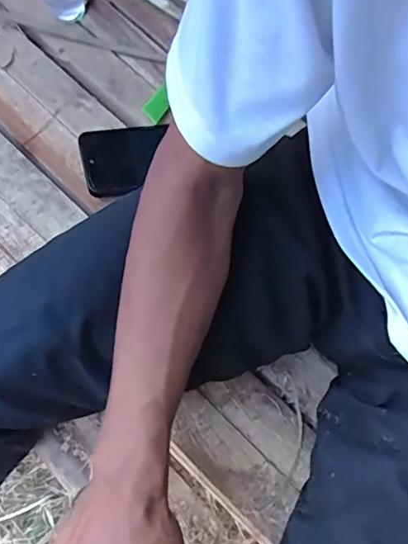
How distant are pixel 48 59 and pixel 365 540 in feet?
1.902

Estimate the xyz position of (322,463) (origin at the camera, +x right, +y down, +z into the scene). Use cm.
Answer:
(9.5, 15.4, 43.3)

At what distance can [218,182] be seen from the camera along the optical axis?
1.249 ft

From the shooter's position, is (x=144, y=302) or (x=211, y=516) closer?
(x=144, y=302)

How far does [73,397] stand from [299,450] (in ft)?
0.676

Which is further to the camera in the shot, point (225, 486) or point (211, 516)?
point (211, 516)

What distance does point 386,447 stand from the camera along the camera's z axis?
1.348 feet

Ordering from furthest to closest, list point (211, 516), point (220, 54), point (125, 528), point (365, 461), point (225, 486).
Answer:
point (211, 516), point (225, 486), point (365, 461), point (125, 528), point (220, 54)

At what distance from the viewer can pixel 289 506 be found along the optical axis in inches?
17.97

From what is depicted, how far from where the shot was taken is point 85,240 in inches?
17.34

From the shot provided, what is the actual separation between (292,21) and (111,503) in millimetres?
311

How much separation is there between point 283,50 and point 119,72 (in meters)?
0.399

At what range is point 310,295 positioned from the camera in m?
0.444

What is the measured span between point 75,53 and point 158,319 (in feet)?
1.363

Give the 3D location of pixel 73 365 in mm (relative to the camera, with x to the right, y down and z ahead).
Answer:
(-102, 73, 411)

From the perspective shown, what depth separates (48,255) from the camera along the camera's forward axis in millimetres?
440

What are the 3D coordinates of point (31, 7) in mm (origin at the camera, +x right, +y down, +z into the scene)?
(-207, -318, 643)

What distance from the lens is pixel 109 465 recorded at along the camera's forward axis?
0.365m

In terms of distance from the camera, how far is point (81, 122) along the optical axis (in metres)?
0.594

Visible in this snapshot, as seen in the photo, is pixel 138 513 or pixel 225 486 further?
pixel 225 486

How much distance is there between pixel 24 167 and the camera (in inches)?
21.28

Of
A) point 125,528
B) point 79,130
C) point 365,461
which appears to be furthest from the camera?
point 79,130

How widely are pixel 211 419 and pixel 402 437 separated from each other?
15.8 centimetres
